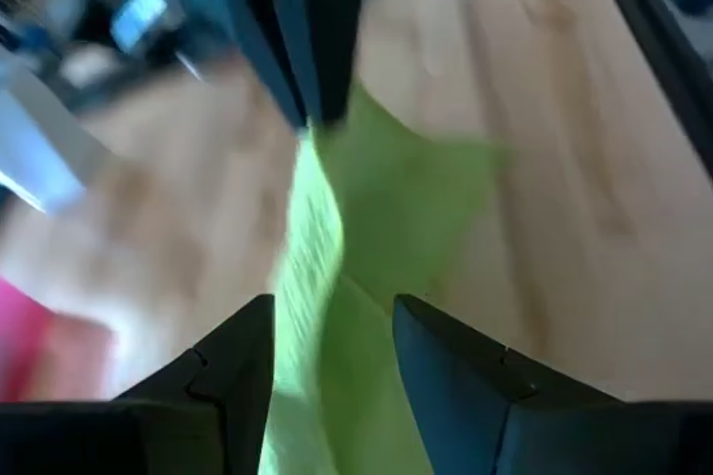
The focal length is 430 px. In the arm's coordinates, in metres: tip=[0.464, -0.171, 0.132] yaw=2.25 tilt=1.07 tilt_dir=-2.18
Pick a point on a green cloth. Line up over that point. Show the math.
Green cloth: at (346, 403)
Where the gripper would land: (454, 431)
Offset right in the picture ≈ -0.049 m
Offset up in the picture ≈ 0.016 m
Picture right, in the arm's axes = (cos(yaw), sin(yaw)) = (cos(2.25), sin(2.25)) = (-0.628, 0.778)
Picture up, in the arm's axes = (-sin(yaw), cos(yaw)) = (-0.778, -0.628)
Move = offset right · picture right + offset up · picture up = -0.049 · (-0.628, 0.778) + 0.016 · (-0.778, -0.628) = (0.018, -0.048) m
Goal = tip + move = (0.464, -0.171) + (0.018, -0.048) = (0.482, -0.219) m
Distance to move = √(0.018² + (-0.048)²) = 0.051 m
Lined up before moving (within 0.02 m)? 0.051 ≥ 0.02, so no
